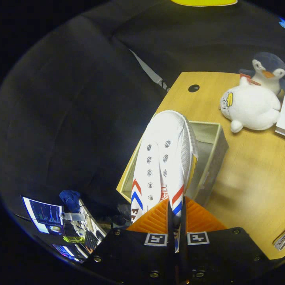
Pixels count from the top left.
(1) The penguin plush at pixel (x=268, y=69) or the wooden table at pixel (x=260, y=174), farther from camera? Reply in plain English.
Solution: Of the penguin plush at pixel (x=268, y=69) and the wooden table at pixel (x=260, y=174), the one farther from the camera is the wooden table.
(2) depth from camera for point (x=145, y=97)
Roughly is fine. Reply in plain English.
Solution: The distance between the lens and point (x=145, y=97) is 97 centimetres.
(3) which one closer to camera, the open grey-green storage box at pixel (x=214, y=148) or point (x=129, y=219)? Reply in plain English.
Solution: The open grey-green storage box at pixel (x=214, y=148) and point (x=129, y=219) differ in depth, and the closer of them is the open grey-green storage box at pixel (x=214, y=148).
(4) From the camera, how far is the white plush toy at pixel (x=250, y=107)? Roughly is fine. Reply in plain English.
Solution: The white plush toy at pixel (x=250, y=107) appears at a camera distance of 24 centimetres.
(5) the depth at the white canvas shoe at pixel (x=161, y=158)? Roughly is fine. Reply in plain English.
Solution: Looking through the camera, the white canvas shoe at pixel (x=161, y=158) is about 15 centimetres away.
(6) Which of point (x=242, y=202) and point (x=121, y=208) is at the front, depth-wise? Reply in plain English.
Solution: Of point (x=242, y=202) and point (x=121, y=208), the lower depth value goes to point (x=242, y=202).
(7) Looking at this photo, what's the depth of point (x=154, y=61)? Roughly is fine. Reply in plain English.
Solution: Point (x=154, y=61) lies at roughly 74 centimetres from the camera.
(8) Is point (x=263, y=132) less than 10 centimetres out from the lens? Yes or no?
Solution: no
